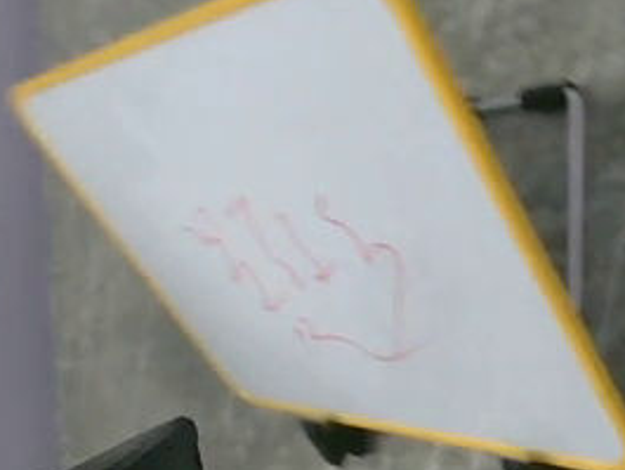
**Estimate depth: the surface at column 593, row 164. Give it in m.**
0.381 m or so.

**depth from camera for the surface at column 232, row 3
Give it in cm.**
Roughly 31.5 cm from the viewpoint.

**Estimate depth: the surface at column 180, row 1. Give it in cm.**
Looks like 69.7 cm.

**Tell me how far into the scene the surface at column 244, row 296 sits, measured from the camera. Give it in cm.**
The depth is 46.1 cm.

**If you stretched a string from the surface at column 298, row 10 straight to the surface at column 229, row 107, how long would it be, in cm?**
Best guess: 7.3 cm.

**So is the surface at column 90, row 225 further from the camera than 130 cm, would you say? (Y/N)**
N

